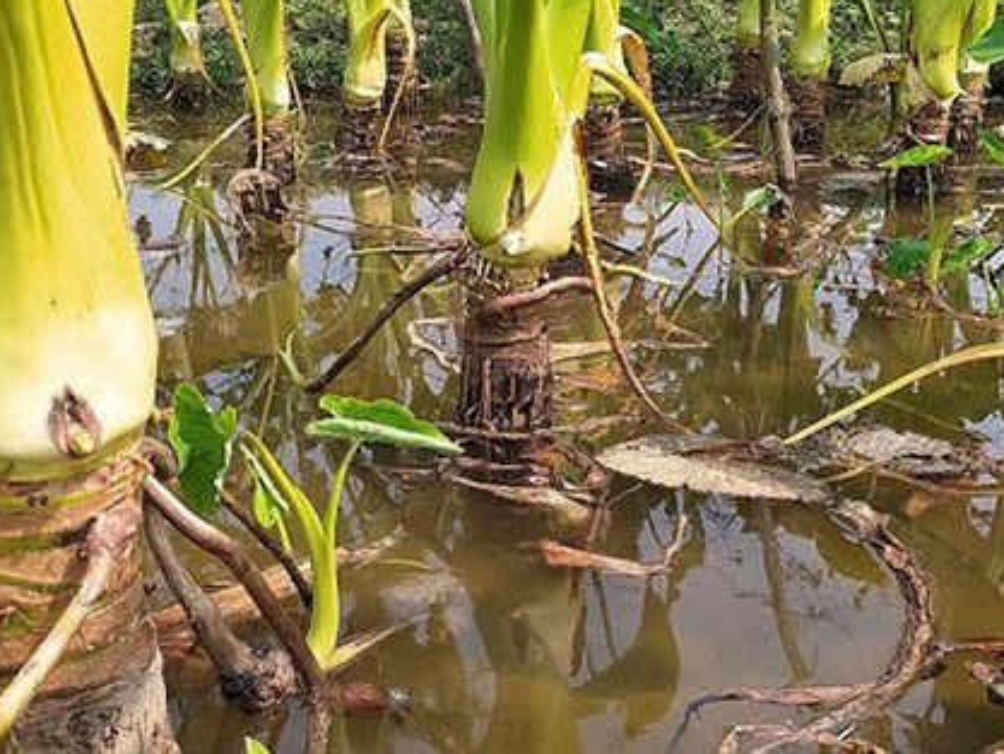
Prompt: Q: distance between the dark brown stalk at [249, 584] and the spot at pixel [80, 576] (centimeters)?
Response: Roughly 16.1 centimeters

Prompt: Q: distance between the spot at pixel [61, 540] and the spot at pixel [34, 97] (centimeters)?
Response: Roughly 28.2 centimeters

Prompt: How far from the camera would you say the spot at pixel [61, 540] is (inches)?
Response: Roughly 38.7 inches

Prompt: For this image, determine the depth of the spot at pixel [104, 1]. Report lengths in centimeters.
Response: Roughly 99.9 centimeters

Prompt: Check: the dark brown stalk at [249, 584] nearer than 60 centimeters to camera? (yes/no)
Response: No

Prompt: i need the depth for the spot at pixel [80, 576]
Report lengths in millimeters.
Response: Roughly 988 millimeters

